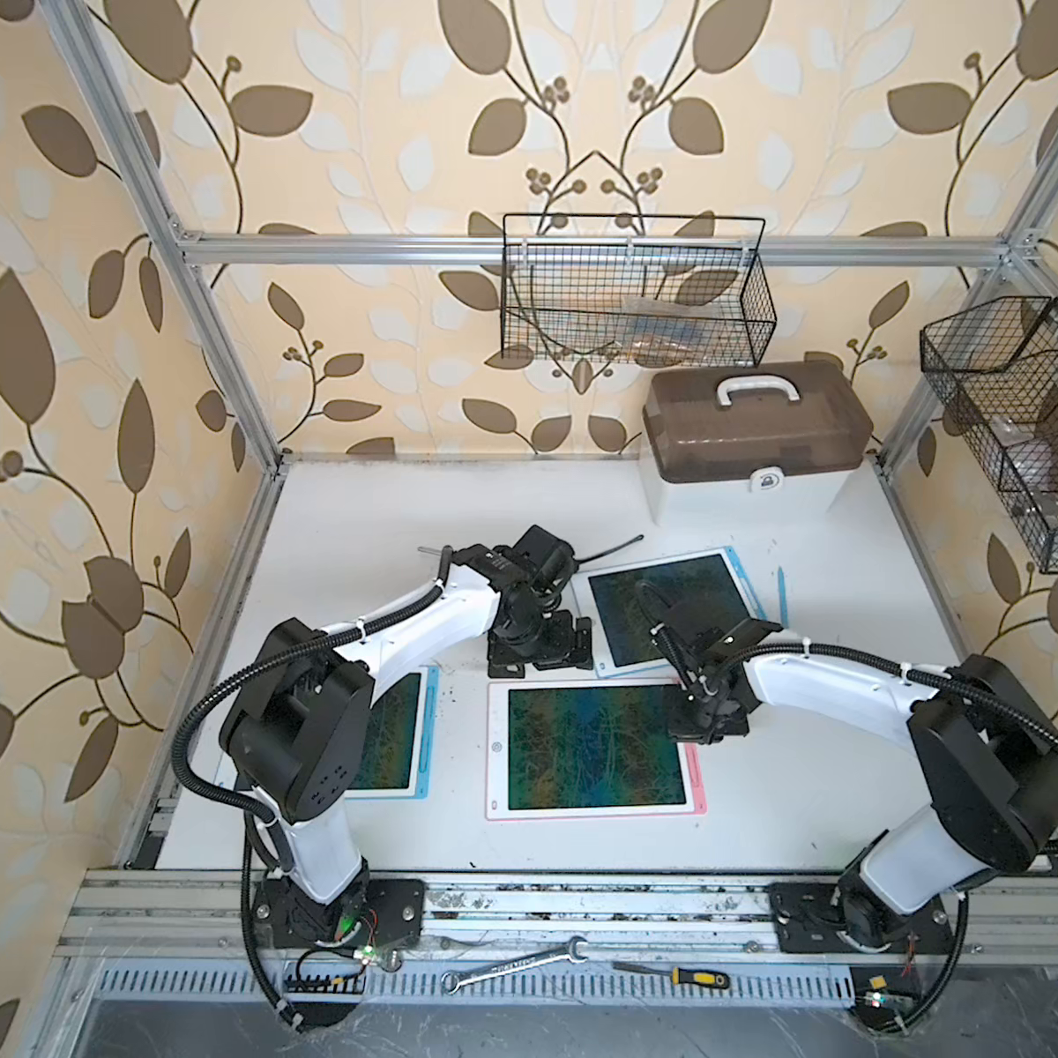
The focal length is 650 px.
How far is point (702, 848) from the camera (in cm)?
82.3
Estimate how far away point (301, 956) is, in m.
0.730
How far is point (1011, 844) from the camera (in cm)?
44.2
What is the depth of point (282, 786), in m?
0.474
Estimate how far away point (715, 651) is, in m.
0.669
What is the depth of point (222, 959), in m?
0.735
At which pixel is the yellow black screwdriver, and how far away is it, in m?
(694, 977), 0.714 m
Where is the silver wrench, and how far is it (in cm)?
(451, 981), 72.1 cm
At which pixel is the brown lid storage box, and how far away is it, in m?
(721, 453), 1.094 m
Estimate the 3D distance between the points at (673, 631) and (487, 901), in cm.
39.2
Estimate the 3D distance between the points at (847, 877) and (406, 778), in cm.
53.2
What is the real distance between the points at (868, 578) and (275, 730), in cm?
92.1
